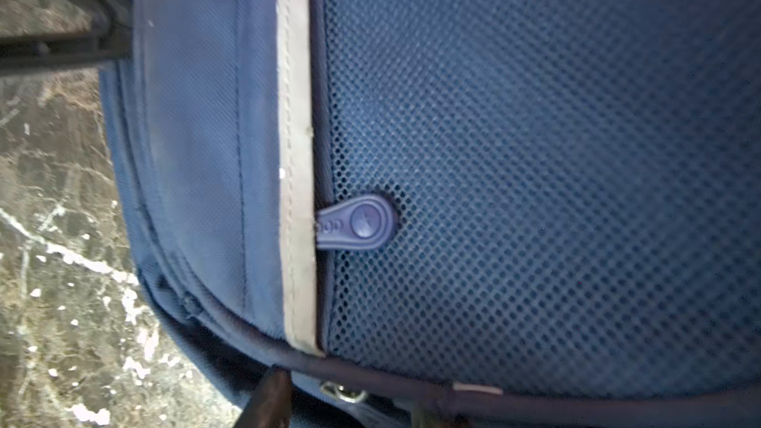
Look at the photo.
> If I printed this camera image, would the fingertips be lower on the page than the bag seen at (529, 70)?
Yes.
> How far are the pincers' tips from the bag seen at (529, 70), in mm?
The gap is 88 millimetres.
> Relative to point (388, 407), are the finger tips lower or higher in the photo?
In the photo, the finger tips appear higher than point (388, 407).
